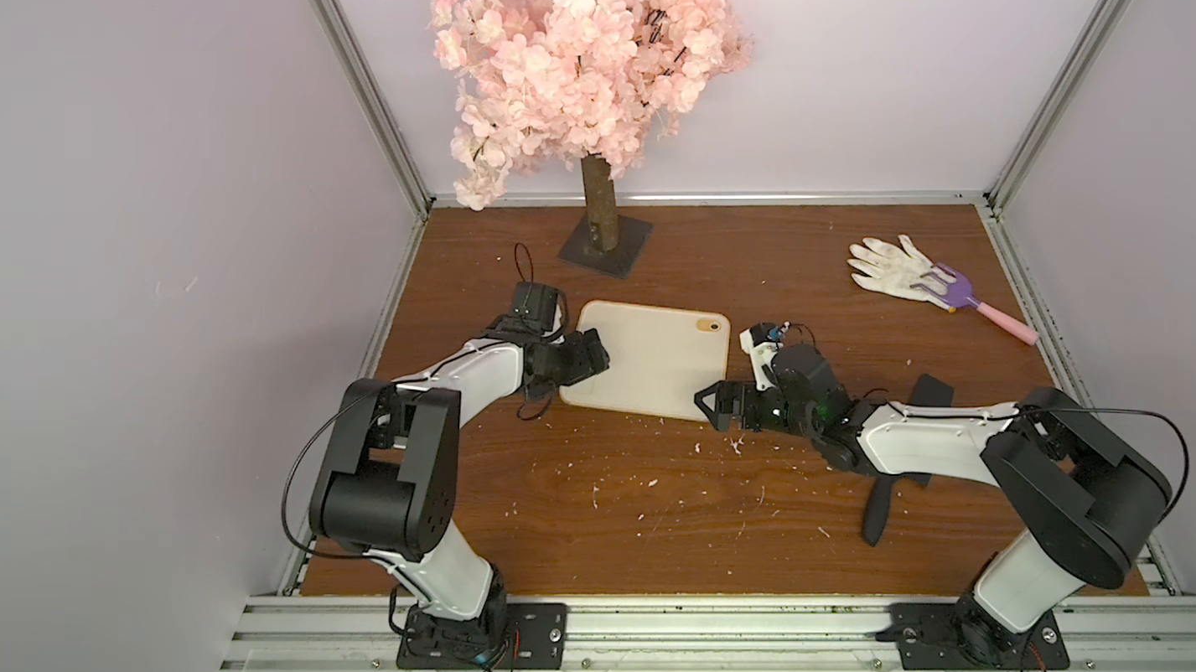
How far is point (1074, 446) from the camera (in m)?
0.51
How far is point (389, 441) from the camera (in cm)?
52.4
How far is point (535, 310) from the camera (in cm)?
77.6
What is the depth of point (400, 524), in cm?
46.4
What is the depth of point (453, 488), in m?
0.51
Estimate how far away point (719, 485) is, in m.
0.87
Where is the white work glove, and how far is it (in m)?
(880, 267), 1.122 m
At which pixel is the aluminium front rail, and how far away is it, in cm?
(716, 640), 76.0 cm
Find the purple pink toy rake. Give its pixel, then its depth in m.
(960, 294), 1.068 m
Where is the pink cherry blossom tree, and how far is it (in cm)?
(573, 72), 65.8 cm
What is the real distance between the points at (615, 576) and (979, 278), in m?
0.80
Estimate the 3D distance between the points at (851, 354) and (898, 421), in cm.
39.4
